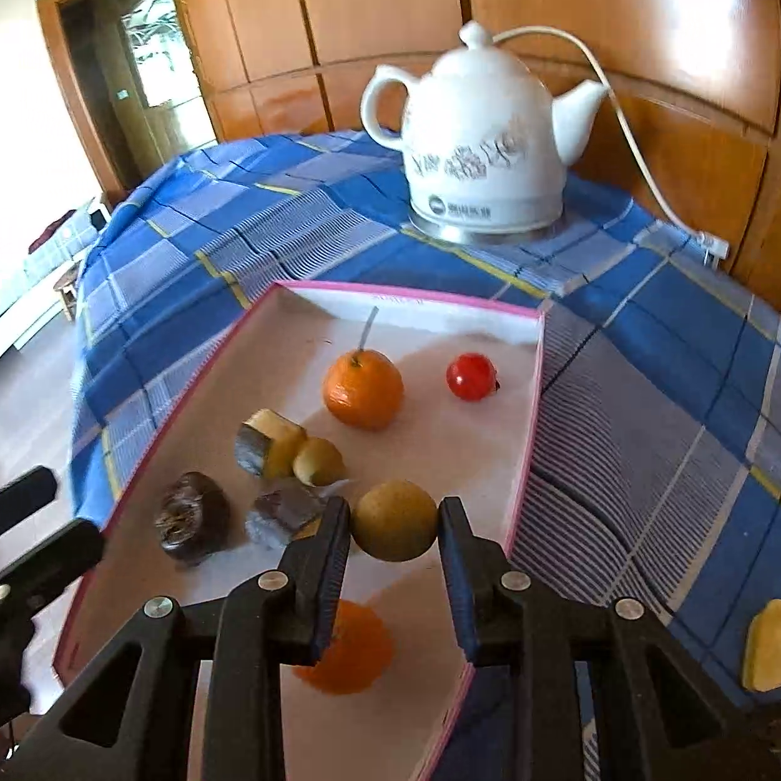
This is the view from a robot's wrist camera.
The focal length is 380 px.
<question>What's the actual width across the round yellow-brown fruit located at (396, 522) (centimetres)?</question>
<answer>about 2.6 centimetres</answer>
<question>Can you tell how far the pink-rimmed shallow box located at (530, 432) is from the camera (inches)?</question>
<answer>about 6.3 inches</answer>
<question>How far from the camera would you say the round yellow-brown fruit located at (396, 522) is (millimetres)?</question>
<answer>about 106 millimetres</answer>
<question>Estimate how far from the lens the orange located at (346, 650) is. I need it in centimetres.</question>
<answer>about 11.1 centimetres</answer>
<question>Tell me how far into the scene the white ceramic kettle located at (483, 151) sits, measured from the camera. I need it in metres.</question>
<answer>about 0.236 metres</answer>
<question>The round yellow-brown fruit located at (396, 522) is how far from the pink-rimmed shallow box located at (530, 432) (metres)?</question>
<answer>about 0.083 metres</answer>
